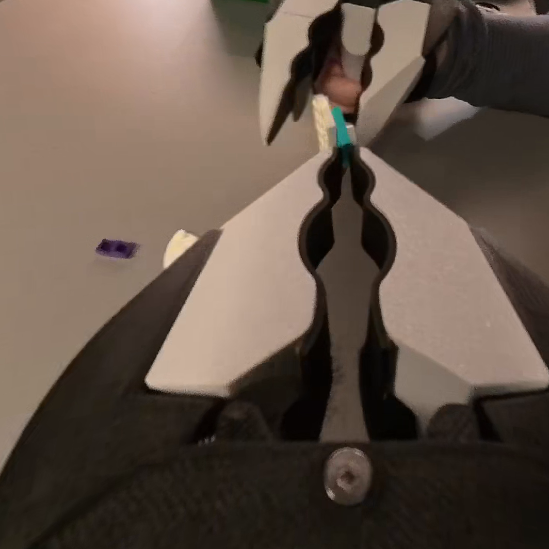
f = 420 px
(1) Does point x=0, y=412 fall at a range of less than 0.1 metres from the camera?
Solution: No.
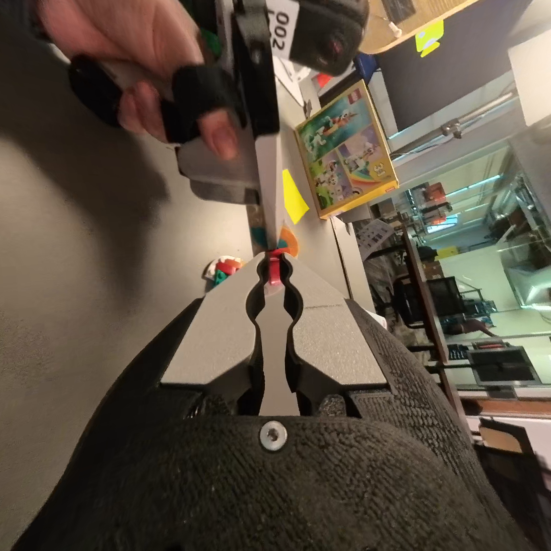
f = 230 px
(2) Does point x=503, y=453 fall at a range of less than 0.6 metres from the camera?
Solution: No.
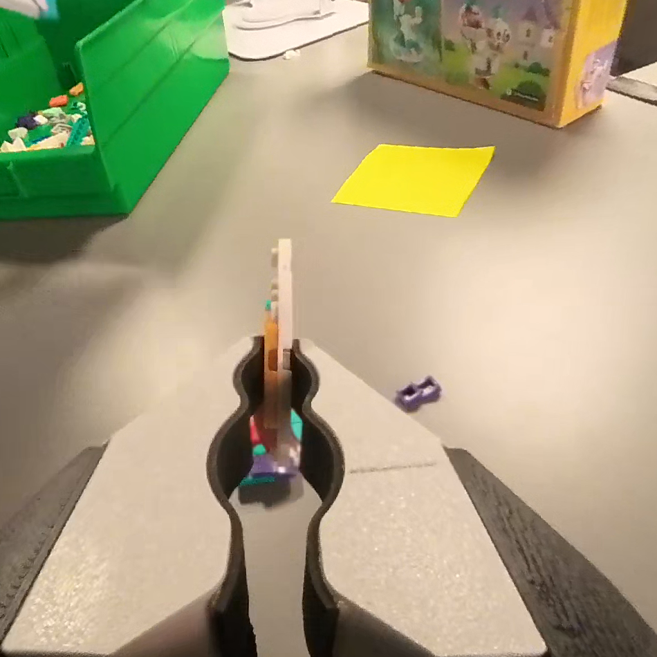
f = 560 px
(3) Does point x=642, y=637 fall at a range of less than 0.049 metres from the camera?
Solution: No.
